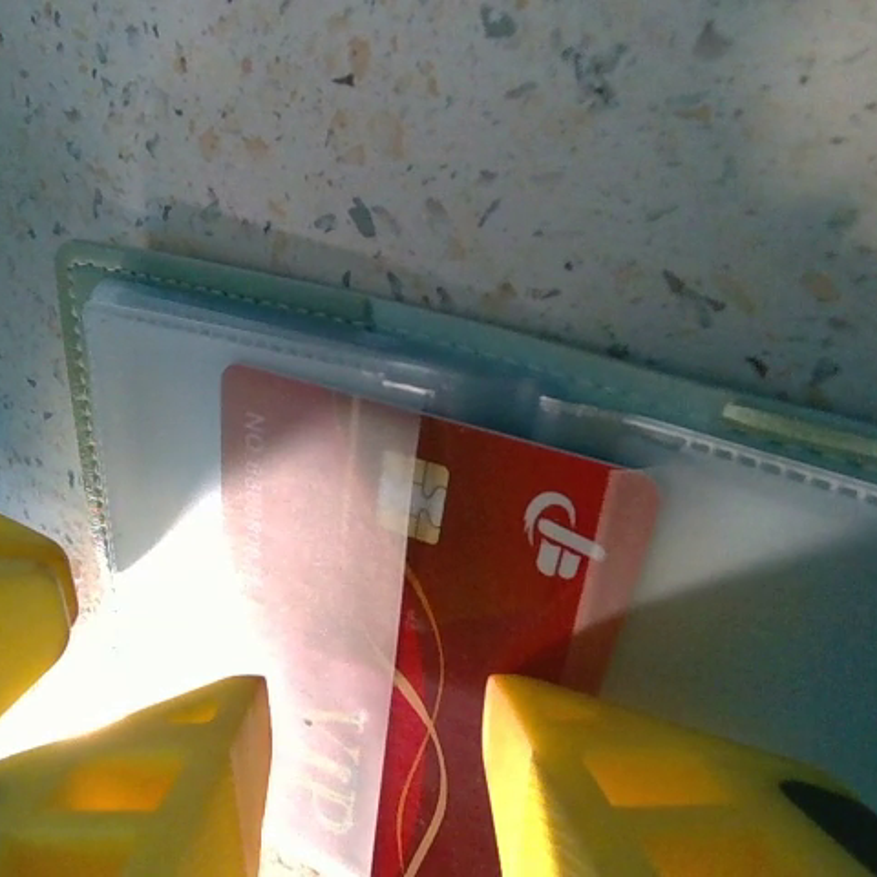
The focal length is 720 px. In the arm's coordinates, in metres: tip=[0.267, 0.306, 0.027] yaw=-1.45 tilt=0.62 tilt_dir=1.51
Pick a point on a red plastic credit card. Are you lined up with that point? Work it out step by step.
Red plastic credit card: at (510, 612)
Where the gripper would land if lowered straight down: (411, 677)
Error right in the picture: about 0.014 m
Error up in the picture: about 0.015 m
Picture right, in the arm's axes = (cos(yaw), sin(yaw)) = (cos(-1.45), sin(-1.45)) = (0.121, -0.993)
Picture up, in the arm's axes = (-sin(yaw), cos(yaw)) = (0.993, 0.121)
Move = error right * picture right + error up * picture up = 0.014 * (0.121, -0.993) + 0.015 * (0.993, 0.121) = (0.017, -0.012) m
Goal = tip + move = (0.267, 0.306) + (0.017, -0.012) = (0.284, 0.294) m
Length of the move = sqrt(0.017^2 + (-0.012)^2) = 0.021 m
Lined up (within 0.02 m)? 0.021 >= 0.02, so no
